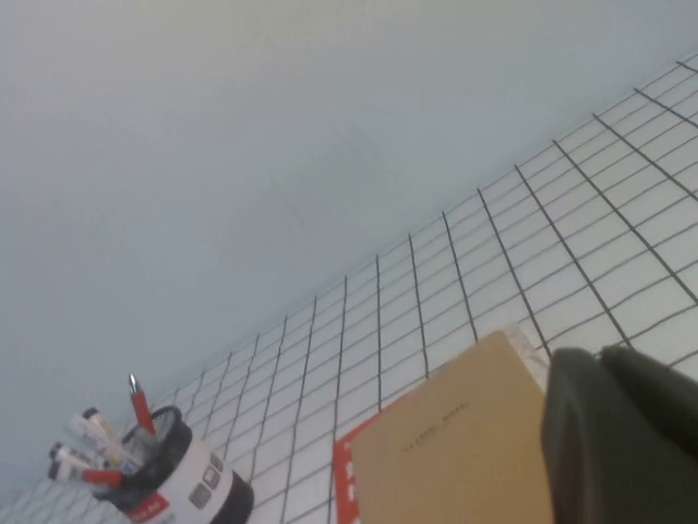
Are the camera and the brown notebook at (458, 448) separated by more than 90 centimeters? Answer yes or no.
No.
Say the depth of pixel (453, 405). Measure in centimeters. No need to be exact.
45 centimeters.
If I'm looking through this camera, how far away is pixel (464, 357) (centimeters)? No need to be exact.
48 centimeters.
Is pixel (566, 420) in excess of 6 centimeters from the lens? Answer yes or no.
Yes.
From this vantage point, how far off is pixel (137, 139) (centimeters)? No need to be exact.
77 centimeters.
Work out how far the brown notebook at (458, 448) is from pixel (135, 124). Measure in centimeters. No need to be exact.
54 centimeters.
